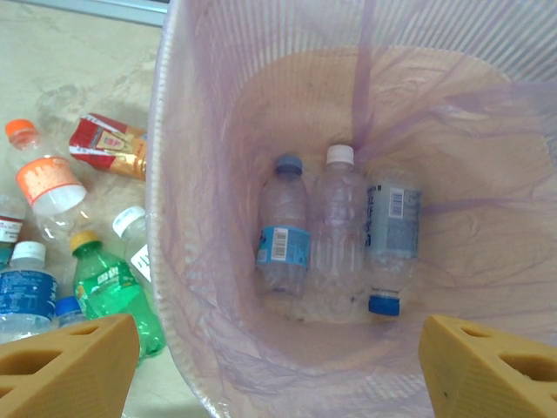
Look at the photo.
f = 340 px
**What distance is the spot at pixel (234, 50) from the camera at? No need to be exact. Reply in plain English.**
Its depth is about 20 cm.

**How long would a straight line from the spot at pixel (172, 162) to the spot at pixel (427, 166) be? No need to be exact. Reply in plain English.**
About 31 cm apart.

**Camera-to-spot at pixel (73, 36) range? No need to be exact. Reply in plain English.**
Its depth is about 48 cm.

